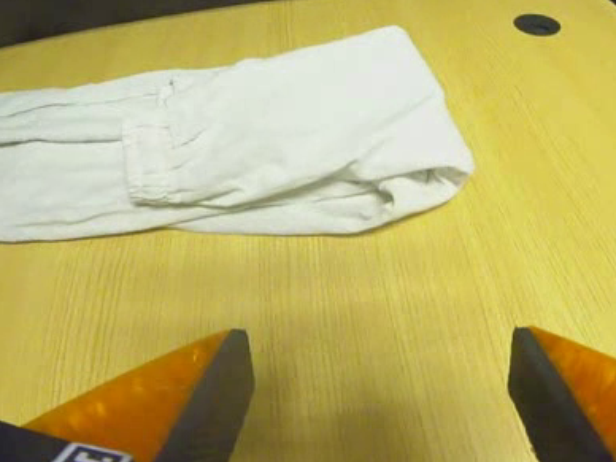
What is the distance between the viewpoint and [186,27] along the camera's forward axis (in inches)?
22.87

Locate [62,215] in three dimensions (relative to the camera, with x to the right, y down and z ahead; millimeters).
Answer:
(-208, -5, 398)

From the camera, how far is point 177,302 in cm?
34.4

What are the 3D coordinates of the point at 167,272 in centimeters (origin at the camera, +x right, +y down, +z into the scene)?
(-10.2, 3.7, 36.2)

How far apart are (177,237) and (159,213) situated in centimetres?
2.4

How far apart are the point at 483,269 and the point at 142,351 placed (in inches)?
9.26

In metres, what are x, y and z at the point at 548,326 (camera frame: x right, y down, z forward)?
(0.146, 0.074, 0.289)

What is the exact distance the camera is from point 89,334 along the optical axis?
33.2 cm

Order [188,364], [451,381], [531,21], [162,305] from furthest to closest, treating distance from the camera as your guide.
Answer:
[531,21] → [162,305] → [451,381] → [188,364]

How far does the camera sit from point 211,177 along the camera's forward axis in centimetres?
36.2

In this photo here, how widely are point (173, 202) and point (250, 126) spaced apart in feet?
0.29

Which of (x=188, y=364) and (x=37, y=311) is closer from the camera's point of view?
(x=188, y=364)

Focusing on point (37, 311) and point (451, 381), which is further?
point (37, 311)

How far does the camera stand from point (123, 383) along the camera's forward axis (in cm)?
12.6

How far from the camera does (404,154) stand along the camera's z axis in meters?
0.35

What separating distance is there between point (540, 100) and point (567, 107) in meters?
0.03

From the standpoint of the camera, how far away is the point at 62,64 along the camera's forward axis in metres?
0.57

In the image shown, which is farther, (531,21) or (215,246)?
(531,21)

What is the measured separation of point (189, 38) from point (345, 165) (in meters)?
0.34

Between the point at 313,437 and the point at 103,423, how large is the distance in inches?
7.50

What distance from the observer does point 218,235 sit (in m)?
0.38

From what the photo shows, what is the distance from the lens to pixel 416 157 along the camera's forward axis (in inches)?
13.79

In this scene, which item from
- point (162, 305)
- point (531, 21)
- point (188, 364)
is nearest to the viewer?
point (188, 364)
